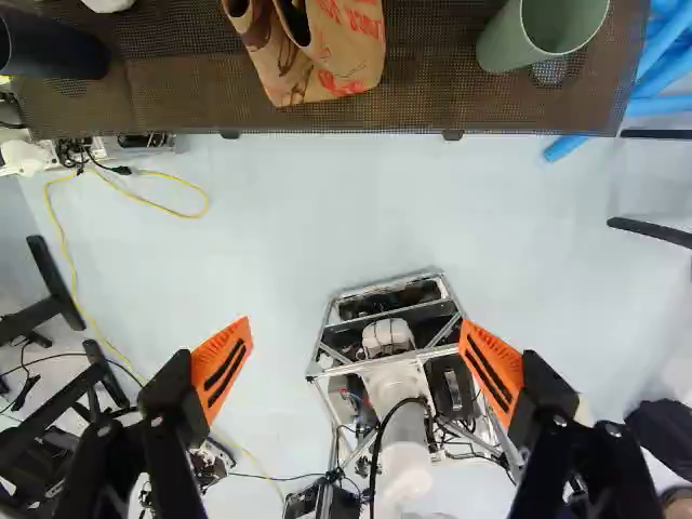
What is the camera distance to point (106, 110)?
0.448 meters

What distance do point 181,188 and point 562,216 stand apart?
1645 mm

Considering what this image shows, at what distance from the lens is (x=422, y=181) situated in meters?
1.044

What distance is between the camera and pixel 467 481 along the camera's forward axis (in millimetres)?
1847

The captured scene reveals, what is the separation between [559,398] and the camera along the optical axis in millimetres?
112

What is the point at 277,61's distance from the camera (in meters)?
0.220

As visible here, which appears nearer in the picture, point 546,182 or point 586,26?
point 586,26

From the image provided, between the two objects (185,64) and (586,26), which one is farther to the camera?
(185,64)

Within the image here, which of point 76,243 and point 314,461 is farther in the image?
point 314,461

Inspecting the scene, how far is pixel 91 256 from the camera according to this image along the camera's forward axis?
133.4cm

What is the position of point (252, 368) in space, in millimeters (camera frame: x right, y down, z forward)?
(-629, 595, 1568)

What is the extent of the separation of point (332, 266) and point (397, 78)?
908 mm

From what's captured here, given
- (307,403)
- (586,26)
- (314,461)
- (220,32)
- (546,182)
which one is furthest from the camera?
(314,461)

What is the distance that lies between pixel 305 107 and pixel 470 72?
0.879 ft

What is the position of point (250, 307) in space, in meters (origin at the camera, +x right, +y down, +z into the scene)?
(-0.571, 0.202, 1.396)

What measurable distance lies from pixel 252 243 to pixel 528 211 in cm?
122.3

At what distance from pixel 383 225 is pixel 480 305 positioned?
24.93 inches

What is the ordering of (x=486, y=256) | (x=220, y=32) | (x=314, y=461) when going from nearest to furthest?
(x=220, y=32) < (x=486, y=256) < (x=314, y=461)

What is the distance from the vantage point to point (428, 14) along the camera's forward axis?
369mm

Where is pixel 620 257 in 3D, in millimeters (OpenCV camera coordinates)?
(1168, -56, 1116)

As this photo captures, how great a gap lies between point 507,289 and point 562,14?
1131mm

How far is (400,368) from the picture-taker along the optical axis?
0.749 meters

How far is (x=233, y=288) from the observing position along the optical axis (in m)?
1.352
